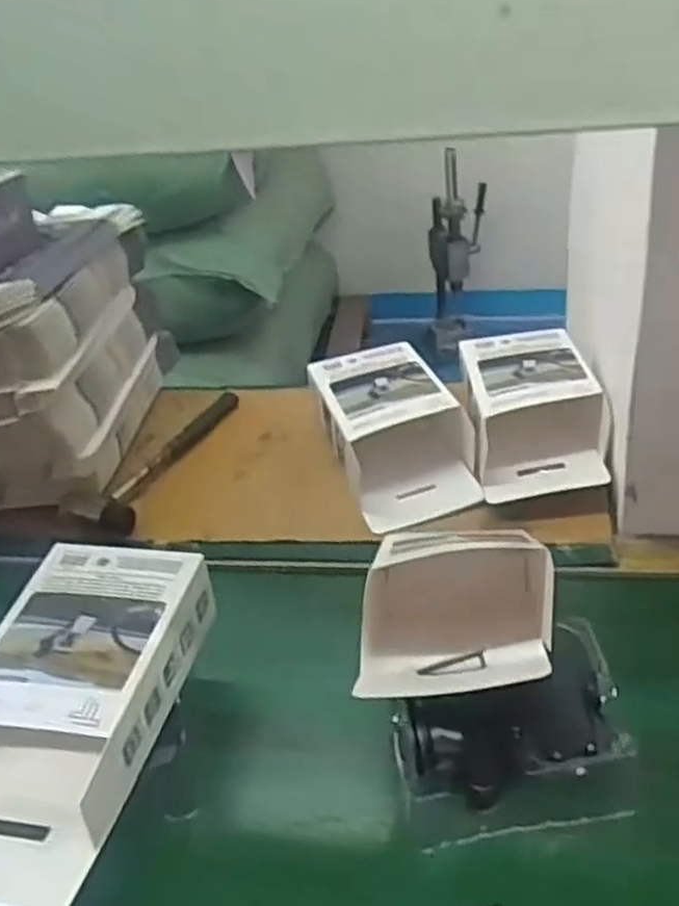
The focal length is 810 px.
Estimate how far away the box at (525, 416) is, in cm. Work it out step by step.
Edges: (525, 332), (549, 494)
Actual size ≈ 18.9 cm
Size in pixels = √((549 - 525)² + (494 - 332)²) = 164 px
Depth = focal length × actual size / size in pixels = 810 × 18.9 / 164 = 93.3 cm
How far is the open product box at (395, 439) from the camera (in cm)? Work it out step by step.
Edges: (369, 348), (431, 521)
Actual size ≈ 21.2 cm
Size in pixels = √((431 - 369)² + (521 - 348)²) = 184 px
Depth = focal length × actual size / size in pixels = 810 × 21.2 / 184 = 93.3 cm
